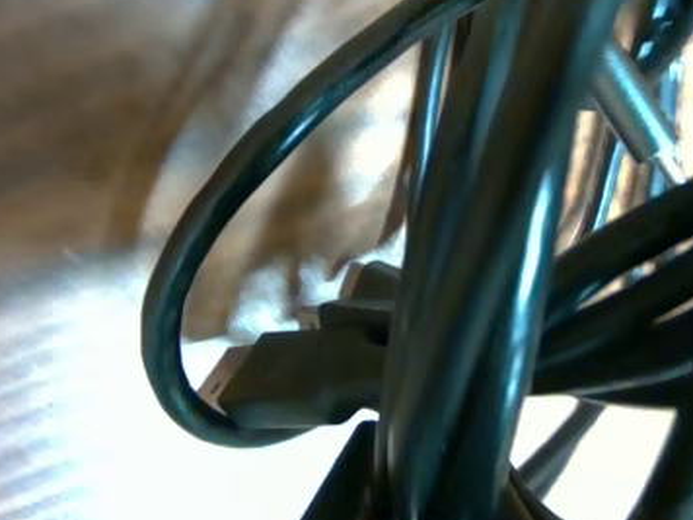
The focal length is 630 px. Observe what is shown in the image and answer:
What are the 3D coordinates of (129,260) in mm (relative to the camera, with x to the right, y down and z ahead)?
(-35, 0, 110)

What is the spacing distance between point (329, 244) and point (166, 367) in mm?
35

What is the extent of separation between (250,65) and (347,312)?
0.04 m

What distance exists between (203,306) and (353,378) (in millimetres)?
35

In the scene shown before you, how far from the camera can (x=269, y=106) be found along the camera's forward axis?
107mm

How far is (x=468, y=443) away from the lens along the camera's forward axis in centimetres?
6.0

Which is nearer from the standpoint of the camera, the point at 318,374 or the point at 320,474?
the point at 318,374

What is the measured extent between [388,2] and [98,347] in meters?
0.08

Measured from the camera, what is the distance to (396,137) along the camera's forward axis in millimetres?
117

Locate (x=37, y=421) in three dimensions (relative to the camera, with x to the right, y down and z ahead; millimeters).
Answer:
(-51, 27, 115)

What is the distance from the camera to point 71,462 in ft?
0.39

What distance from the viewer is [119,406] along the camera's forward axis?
0.12m

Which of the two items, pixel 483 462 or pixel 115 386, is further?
pixel 115 386

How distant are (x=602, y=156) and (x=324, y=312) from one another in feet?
0.23

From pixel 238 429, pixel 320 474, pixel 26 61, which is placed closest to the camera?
pixel 26 61

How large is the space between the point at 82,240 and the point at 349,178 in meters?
0.04

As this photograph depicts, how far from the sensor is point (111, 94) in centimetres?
9.9

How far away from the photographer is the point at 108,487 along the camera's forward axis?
0.12m

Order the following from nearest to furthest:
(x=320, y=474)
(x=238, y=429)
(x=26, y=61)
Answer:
1. (x=26, y=61)
2. (x=238, y=429)
3. (x=320, y=474)

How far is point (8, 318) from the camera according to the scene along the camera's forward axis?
0.11 metres

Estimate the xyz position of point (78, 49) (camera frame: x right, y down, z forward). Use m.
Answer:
(-0.038, -0.031, 0.096)

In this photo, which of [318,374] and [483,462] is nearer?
[483,462]

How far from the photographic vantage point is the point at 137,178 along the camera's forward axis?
105 millimetres
